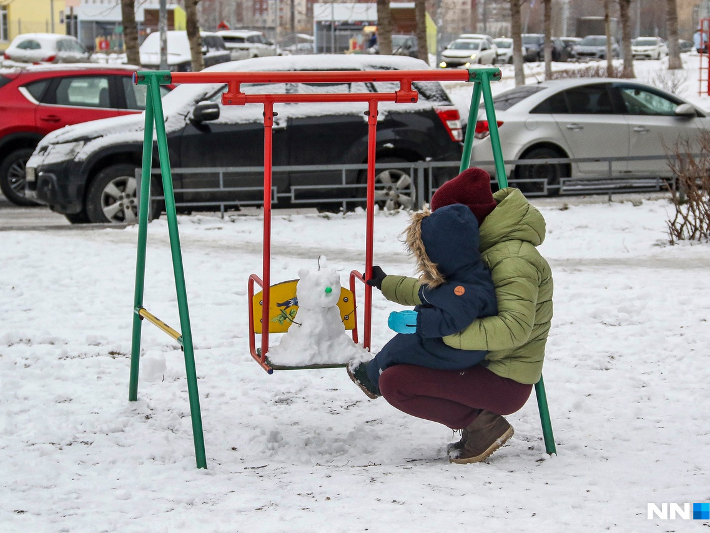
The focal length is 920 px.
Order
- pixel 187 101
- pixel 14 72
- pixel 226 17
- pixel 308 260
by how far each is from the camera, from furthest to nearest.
pixel 226 17
pixel 14 72
pixel 187 101
pixel 308 260

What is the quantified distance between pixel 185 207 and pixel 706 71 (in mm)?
22181

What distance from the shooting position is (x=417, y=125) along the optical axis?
29.7 feet

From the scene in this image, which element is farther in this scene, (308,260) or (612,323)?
(308,260)

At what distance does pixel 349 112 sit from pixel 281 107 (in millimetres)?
653

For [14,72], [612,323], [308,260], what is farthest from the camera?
[14,72]

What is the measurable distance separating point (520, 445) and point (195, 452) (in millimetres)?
1323

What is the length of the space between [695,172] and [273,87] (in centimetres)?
373

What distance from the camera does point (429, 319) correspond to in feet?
10.7

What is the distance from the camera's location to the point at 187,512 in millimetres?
2968

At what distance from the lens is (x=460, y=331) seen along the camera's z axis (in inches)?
128

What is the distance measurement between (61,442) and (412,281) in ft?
5.14

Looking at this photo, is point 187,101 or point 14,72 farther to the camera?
point 14,72

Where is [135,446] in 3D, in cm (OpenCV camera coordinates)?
(-89, 72, 372)

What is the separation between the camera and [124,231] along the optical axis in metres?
8.45

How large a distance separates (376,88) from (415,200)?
1.17 meters

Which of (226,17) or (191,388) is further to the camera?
(226,17)

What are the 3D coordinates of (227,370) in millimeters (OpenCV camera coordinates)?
(-665, 542, 4824)

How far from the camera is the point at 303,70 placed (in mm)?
9164

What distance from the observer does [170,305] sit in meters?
6.05

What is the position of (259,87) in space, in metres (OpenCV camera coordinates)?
(-0.89, -1.67, 8.65)

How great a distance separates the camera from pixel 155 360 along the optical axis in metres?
4.55

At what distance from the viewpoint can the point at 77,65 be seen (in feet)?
36.0
